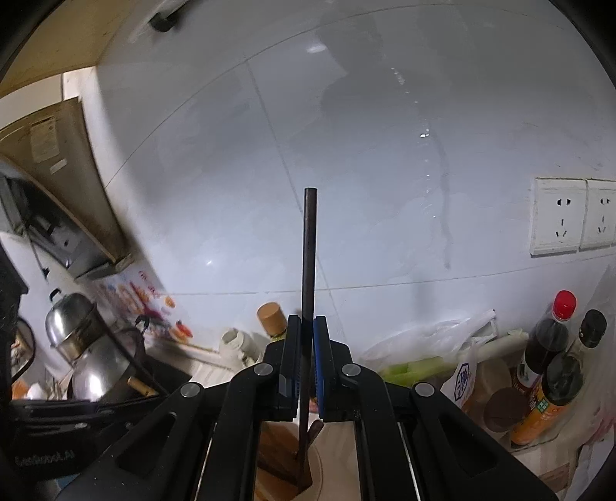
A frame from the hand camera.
Q1. Tell me how far into the scene point (201, 370) sits, measured from the camera. Give it in millimetres.
A1. ~559 millimeters

Q2. Looking at this photo, what's the depth of point (345, 118), in millimetres?
A2. ~179 millimeters

Q3. Please report how much more distance separates the camera from point (327, 290) than from point (301, 116). Give it in millimetres.
A3. ~99 millimeters

Q4. What's the distance between point (444, 356) and point (345, 118), in millimetres?
A4. ~290 millimeters

